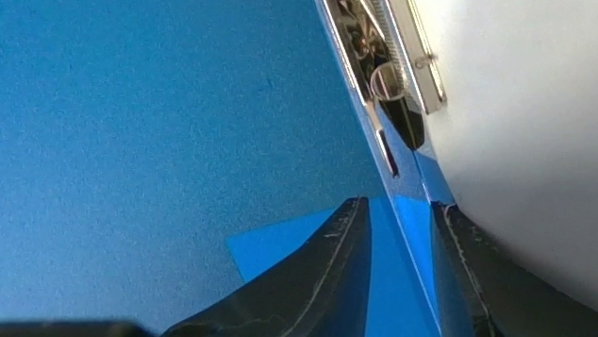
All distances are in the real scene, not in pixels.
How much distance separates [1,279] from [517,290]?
0.162 metres

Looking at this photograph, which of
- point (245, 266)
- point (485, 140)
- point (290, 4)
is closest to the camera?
point (485, 140)

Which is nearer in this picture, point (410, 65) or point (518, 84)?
point (518, 84)

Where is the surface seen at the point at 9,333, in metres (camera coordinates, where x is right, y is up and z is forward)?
(-0.016, -0.009, 0.038)

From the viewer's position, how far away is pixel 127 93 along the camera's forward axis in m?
0.179

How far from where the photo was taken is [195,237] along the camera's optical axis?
0.187m

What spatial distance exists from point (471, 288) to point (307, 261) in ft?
0.090

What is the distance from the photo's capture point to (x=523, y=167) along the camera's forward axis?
0.094 metres

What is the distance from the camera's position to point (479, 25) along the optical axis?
0.087 m

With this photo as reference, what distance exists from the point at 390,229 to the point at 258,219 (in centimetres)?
4.1

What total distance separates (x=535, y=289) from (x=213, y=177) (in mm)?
114

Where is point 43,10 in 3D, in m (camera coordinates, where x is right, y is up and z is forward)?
(-0.068, 0.043, 0.177)

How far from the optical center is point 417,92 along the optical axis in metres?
0.113

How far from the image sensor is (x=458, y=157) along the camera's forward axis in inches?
4.55

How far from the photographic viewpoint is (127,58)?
0.176m

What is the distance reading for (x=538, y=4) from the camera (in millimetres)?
72

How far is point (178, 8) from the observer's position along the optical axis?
17.1 centimetres

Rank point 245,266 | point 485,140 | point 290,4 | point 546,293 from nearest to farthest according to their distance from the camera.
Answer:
1. point 546,293
2. point 485,140
3. point 290,4
4. point 245,266

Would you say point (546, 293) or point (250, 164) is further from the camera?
point (250, 164)

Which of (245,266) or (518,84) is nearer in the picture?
(518,84)

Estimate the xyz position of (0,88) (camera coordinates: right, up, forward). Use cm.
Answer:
(-8.1, 2.3, 18.4)

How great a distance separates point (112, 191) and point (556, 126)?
0.138 metres

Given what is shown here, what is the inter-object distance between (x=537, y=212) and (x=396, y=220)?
0.219 ft
